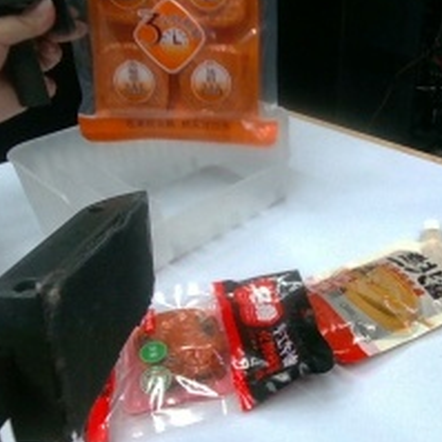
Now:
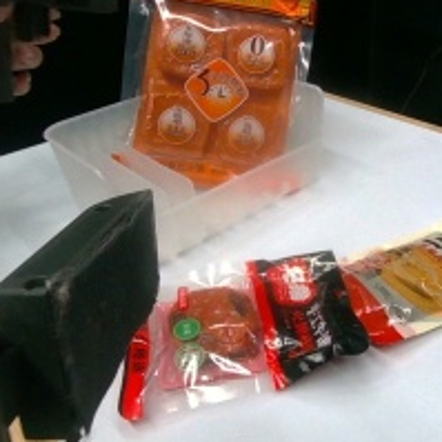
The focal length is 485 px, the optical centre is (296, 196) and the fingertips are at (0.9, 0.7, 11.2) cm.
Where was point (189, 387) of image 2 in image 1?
[156, 411]
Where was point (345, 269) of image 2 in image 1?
[311, 289]
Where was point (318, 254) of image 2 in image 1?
[284, 274]
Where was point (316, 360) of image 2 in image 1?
[282, 380]
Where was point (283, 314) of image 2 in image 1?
[249, 334]
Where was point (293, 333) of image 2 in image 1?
[259, 353]
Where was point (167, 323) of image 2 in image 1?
[133, 346]
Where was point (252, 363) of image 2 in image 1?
[219, 384]
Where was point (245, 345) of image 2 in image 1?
[212, 366]
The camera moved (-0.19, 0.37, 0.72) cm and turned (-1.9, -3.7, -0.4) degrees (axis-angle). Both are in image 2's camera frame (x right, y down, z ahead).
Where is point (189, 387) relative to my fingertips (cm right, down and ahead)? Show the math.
Match in image 1: (156, 411)
Lens distortion: small
Corrected for the turn = (156, 411) rotated by (1.9, 3.7, 0.4) degrees = (190, 388)
Parallax in x = 190 − 189 = 1 px, too small to triangulate
Estimated depth ≈ 28.9 cm
Right of the camera = (x − centre x) × depth / focal length = (189 − 296) × 28.9 / 485 = -6.4 cm
Down from the camera = (y − centre y) × depth / focal length = (387 − 196) × 28.9 / 485 = 11.4 cm
From the fingertips = (right, down, depth) − fingertips = (-6.4, 11.4, 28.9) − (0.9, 0.7, 11.2) = (-7.3, 10.7, 17.7) cm
Between the fingers? no
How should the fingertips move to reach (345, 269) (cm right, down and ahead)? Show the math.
Match in image 1: (311, 289)
Lens distortion: small
Corrected for the turn = (311, 289) rotated by (1.9, 3.7, 0.4) degrees = (342, 273)
Parallax in y = 273 − 269 = 4 px, too small to triangulate
Estimated depth ≈ 36.8 cm
Right of the camera = (x − centre x) × depth / focal length = (345 − 296) × 36.8 / 485 = 3.7 cm
Down from the camera = (y − centre y) × depth / focal length = (269 − 196) × 36.8 / 485 = 5.5 cm
From the fingertips = (right, down, depth) − fingertips = (3.7, 5.5, 36.8) − (0.9, 0.7, 11.2) = (2.8, 4.8, 25.6) cm
Between the fingers? no
